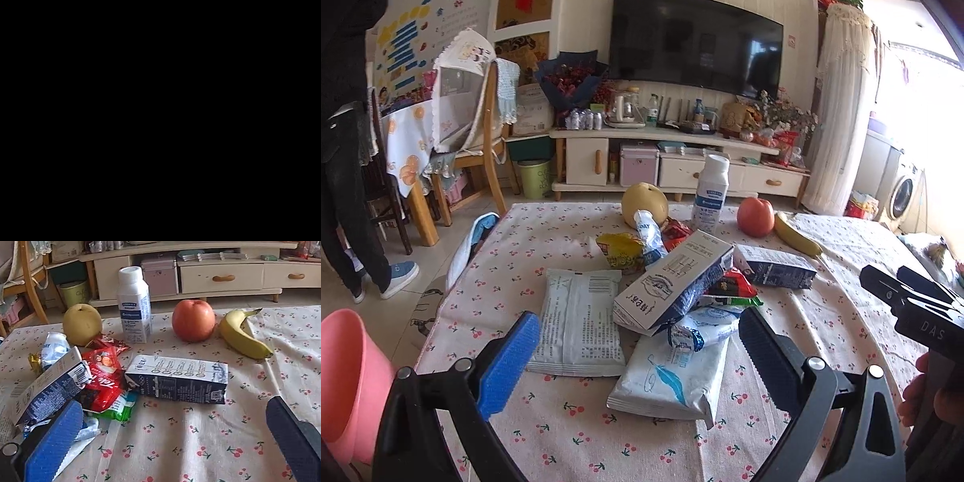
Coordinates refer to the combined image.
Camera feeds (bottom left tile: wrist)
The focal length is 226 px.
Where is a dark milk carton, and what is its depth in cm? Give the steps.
Position in the image: (178, 378)
Edge pixels: (125, 373), (227, 385)
Apparent span = √((227 - 125)² + (385 - 373)²) = 103 px
True span ≈ 12.9 cm
Depth = focal length × true span / apparent span = 226 × 12.9 / 103 = 28.3 cm
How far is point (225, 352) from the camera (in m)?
0.371
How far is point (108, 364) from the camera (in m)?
0.345
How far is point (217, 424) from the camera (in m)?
0.254
